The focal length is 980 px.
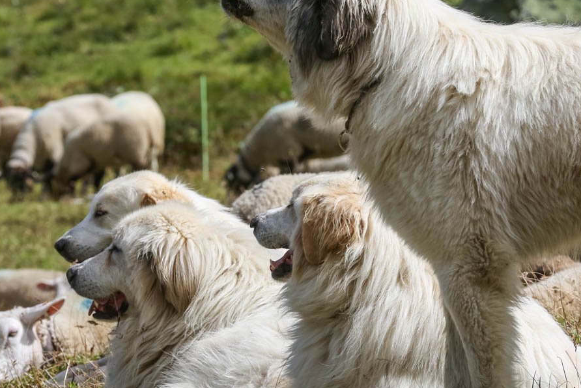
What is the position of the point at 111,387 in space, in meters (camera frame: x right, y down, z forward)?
(-1.07, 1.15, 5.95)

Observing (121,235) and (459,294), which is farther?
(121,235)

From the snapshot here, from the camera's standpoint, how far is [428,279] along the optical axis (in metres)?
4.89

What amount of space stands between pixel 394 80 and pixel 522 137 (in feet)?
2.06

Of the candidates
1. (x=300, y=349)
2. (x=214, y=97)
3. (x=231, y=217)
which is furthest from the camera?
(x=214, y=97)

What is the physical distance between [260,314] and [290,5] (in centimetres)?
186

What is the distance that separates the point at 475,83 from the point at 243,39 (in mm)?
16996

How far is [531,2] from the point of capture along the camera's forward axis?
12.7m

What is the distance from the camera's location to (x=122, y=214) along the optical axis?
21.4 ft

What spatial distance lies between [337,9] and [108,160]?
12.8m

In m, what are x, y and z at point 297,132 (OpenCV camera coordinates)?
(0.11, -0.90, 14.27)

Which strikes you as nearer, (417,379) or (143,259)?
(417,379)

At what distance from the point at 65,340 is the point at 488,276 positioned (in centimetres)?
544

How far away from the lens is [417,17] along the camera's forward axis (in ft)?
14.3

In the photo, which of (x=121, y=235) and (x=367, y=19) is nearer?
(x=367, y=19)

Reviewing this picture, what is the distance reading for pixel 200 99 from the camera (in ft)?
59.8

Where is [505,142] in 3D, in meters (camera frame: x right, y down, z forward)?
(0.90, -0.22, 4.07)

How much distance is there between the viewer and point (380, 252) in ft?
16.0

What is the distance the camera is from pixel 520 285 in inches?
166

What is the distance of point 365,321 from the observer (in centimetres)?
474

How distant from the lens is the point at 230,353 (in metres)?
5.35

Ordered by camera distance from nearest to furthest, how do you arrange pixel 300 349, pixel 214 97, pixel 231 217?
1. pixel 300 349
2. pixel 231 217
3. pixel 214 97

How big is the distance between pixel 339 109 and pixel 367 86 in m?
0.19
